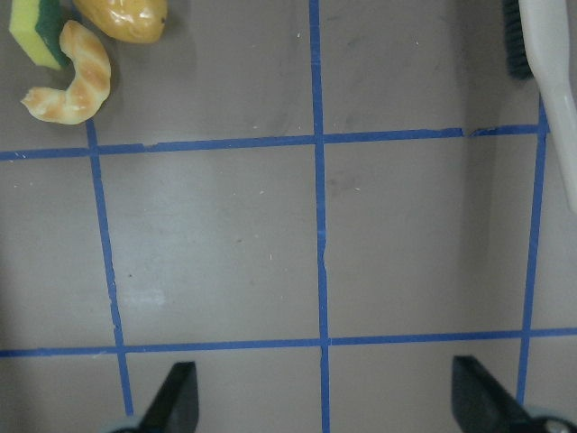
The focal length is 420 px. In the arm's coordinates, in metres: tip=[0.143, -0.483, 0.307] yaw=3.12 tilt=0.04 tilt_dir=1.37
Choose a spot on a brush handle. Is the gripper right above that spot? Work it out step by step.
Brush handle: pixel (544, 17)
Spot straight below the gripper: (305, 228)
Offset right in the image ≈ 0.218 m
Offset up in the image ≈ 0.199 m
Image right, in the arm's axes = (cos(yaw), sin(yaw)) = (cos(3.12), sin(3.12)) = (-1.000, 0.022)
Image up, in the arm's axes = (-sin(yaw), cos(yaw)) = (-0.022, -1.000)
Move = offset right × image right + offset up × image up = 0.218 × (-1.000, 0.022) + 0.199 × (-0.022, -1.000) = (-0.222, -0.194) m
New position = tip + move = (0.143, -0.483) + (-0.222, -0.194) = (-0.079, -0.677) m
Length of the move = √((-0.222)² + (-0.194)²) = 0.295 m
Lined up (within 0.02 m)? 0.295 ≥ 0.02, so no
